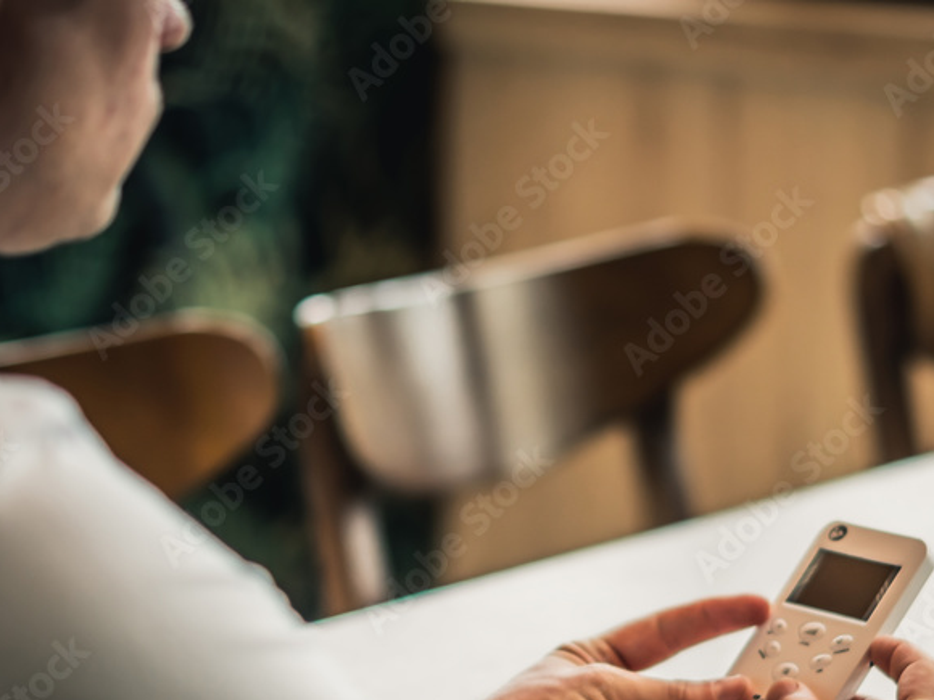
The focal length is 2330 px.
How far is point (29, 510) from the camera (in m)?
0.754
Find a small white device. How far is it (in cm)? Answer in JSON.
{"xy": [831, 618], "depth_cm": 107.4}
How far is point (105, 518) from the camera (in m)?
0.763
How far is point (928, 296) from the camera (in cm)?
188.6
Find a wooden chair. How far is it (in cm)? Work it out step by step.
Pixel: (509, 375)
Edge pixels: (306, 469), (754, 263)
Apparent span = √((754 - 306)² + (469 - 263)²) = 493 px
Real span ≈ 35.1 cm
Distance from the camera = focal length · real span / apparent span = 2330 · 35.1 / 493 = 165.9 cm
